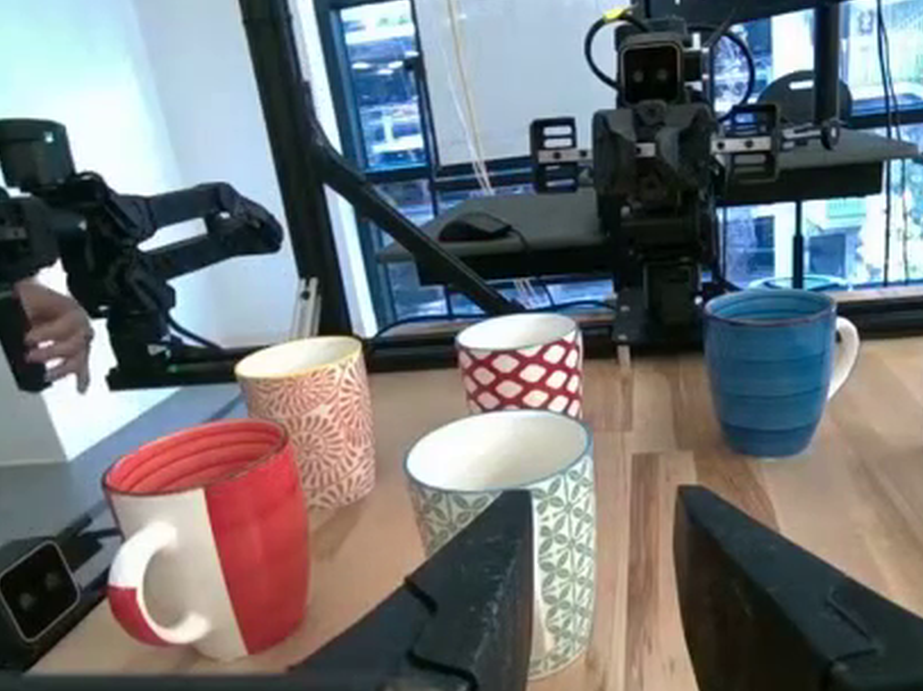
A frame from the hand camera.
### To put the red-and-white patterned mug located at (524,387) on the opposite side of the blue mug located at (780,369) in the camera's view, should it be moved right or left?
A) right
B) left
A) right

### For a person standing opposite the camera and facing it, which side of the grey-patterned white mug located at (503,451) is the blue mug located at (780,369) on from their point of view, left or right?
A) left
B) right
A) left

